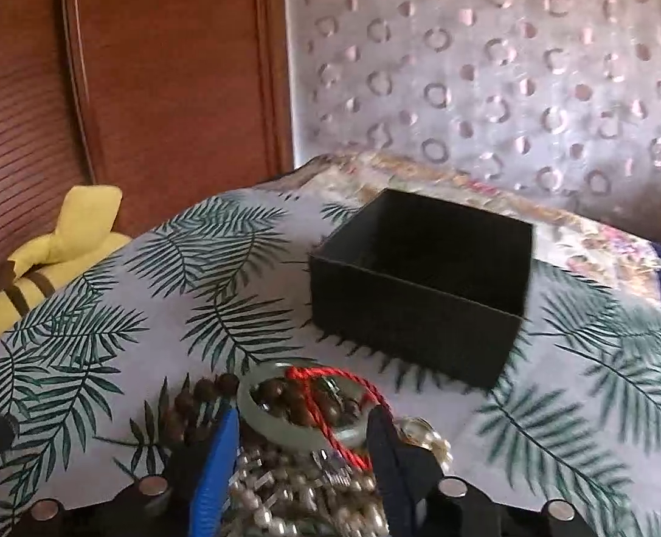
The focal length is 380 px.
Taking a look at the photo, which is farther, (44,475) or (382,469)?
(44,475)

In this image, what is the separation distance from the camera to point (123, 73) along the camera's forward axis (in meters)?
0.734

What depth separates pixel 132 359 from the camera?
0.226m

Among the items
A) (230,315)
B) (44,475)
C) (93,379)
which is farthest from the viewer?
(230,315)

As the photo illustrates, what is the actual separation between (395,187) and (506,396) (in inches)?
44.86

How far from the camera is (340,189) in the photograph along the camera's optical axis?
118.0cm

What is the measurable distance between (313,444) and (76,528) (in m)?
0.108

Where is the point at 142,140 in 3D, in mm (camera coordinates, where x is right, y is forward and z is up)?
(-480, 856, 352)

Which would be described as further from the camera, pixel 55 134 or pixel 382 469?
pixel 55 134

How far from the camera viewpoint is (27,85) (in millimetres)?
542

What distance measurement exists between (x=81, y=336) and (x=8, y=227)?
633 mm

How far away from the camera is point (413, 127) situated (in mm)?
1983

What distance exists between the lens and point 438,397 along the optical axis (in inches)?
7.82

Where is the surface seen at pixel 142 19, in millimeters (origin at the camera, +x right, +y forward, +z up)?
(-455, 717, 668)

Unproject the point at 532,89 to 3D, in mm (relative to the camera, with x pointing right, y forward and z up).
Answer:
(1032, 1554, 944)

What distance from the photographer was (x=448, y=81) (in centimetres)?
175.8

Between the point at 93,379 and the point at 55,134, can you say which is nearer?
the point at 93,379

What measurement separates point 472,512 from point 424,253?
259 mm

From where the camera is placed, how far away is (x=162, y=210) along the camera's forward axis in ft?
3.222

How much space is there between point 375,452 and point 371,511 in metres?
0.055

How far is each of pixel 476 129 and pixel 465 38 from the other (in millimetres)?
510

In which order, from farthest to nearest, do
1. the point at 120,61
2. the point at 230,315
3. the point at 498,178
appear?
the point at 498,178 → the point at 120,61 → the point at 230,315

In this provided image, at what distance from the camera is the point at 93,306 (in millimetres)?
279
